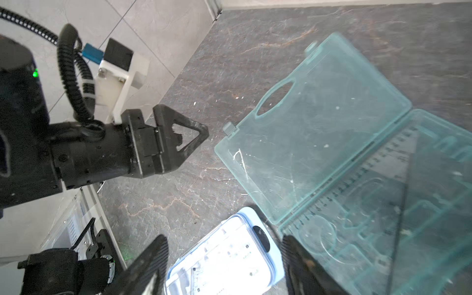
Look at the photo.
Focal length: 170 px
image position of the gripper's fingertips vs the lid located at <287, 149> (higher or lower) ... lower
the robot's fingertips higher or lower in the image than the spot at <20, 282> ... higher
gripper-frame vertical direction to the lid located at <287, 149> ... down
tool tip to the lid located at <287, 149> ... 23.7 cm
